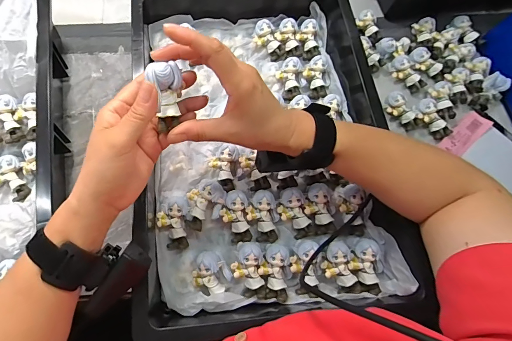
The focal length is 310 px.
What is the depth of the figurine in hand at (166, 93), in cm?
27.8
